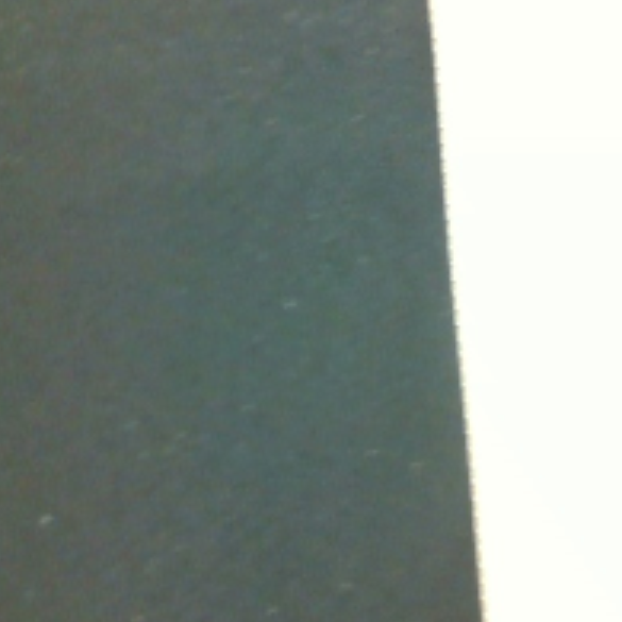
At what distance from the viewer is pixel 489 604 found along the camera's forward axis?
18.3 centimetres

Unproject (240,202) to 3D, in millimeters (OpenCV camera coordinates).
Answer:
(-18, -19, 203)

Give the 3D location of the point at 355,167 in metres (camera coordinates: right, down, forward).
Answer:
(0.012, -0.025, 0.201)

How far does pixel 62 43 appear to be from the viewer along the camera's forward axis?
0.21m

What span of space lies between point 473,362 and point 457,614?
4.0 cm

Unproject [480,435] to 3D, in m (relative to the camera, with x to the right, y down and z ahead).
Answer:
(0.041, 0.020, 0.189)

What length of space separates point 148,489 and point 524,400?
93mm

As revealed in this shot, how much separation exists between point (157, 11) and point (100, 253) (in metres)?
0.05

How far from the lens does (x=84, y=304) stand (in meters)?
0.20

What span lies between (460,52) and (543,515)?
0.265 feet

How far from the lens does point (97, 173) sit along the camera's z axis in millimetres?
207

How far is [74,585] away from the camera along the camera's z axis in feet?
0.63

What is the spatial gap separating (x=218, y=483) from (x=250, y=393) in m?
0.02

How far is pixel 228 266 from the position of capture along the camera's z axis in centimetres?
20.1

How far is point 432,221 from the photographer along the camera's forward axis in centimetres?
19.7

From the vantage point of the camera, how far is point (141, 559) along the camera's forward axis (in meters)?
0.19

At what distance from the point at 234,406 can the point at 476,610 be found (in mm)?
67

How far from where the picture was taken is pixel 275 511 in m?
0.19
